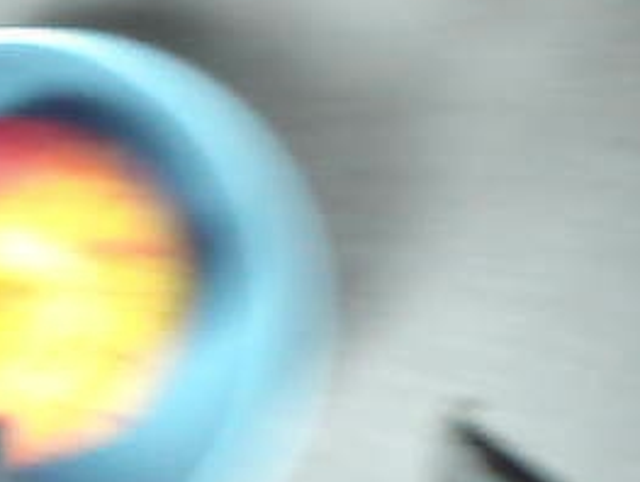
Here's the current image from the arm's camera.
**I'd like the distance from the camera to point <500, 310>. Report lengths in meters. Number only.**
0.282

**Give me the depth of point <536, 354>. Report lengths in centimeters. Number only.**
28.4

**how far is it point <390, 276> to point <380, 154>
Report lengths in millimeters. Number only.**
31

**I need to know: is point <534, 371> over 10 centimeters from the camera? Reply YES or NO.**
YES

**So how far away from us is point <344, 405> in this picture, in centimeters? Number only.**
28.1

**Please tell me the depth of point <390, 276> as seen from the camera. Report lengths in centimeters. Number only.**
27.8

